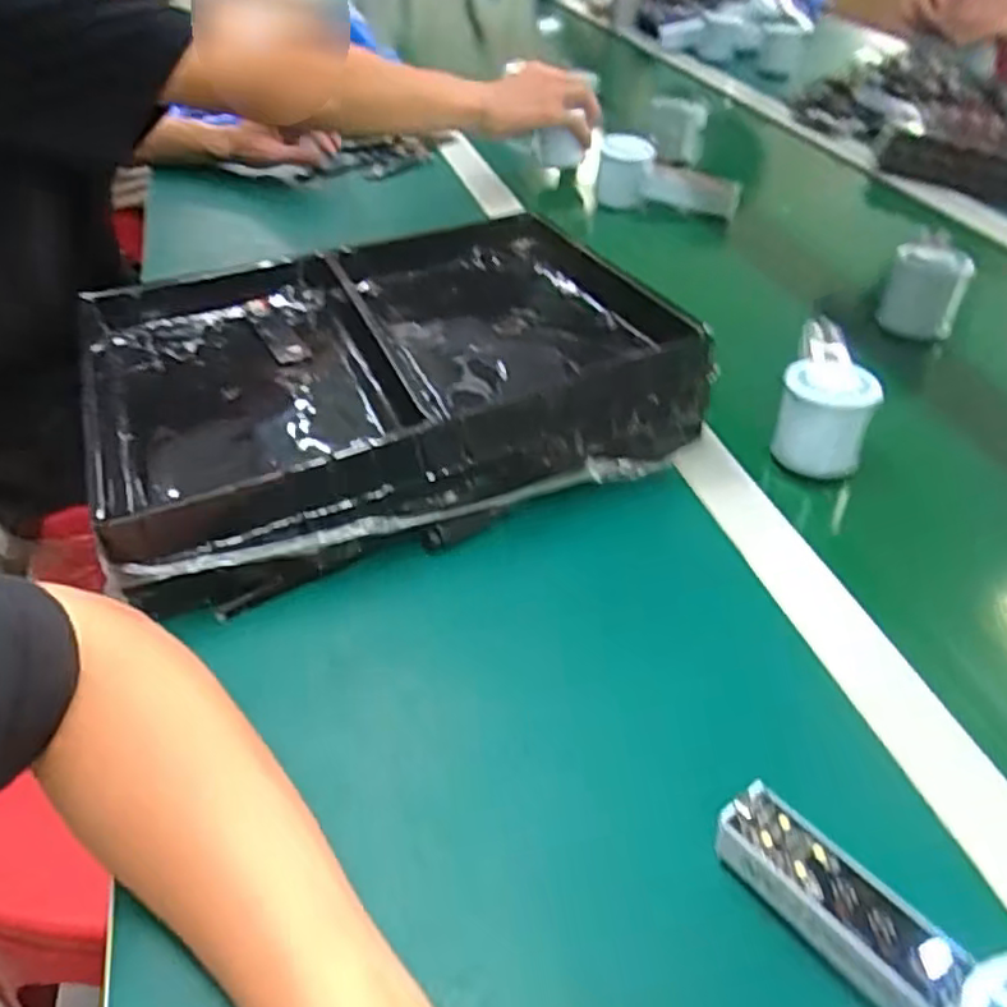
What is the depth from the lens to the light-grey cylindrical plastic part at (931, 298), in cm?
65.5
